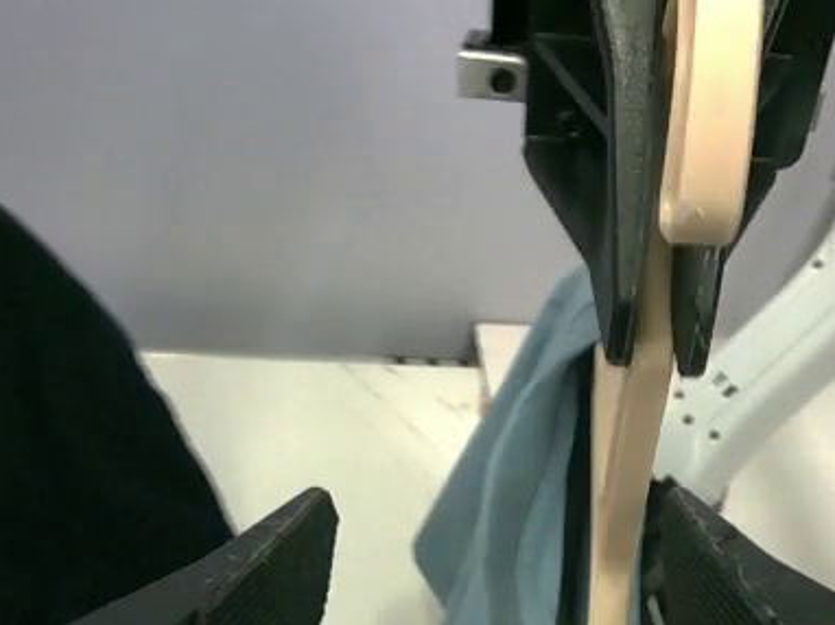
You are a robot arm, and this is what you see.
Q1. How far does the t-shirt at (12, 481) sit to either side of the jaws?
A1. 26.7 centimetres to the left or so.

